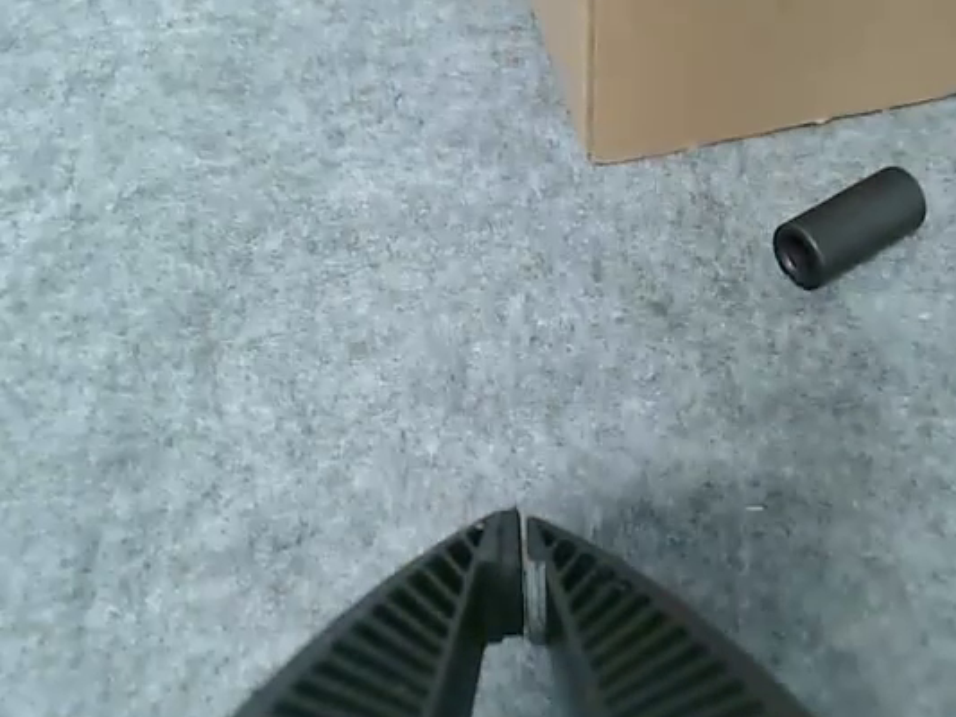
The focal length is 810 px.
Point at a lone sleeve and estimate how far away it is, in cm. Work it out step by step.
Location: (847, 228)
Edge pixels: (833, 195), (868, 259)
Apparent size = √((868 − 833)² + (259 − 195)²) = 73 px
True size ≈ 1.8 cm
Depth = focal length × true size ÷ apparent size = 810 × 1.8 ÷ 73 = 20.0 cm
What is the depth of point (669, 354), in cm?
19.9
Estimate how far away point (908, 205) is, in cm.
20.0
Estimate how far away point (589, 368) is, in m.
0.20
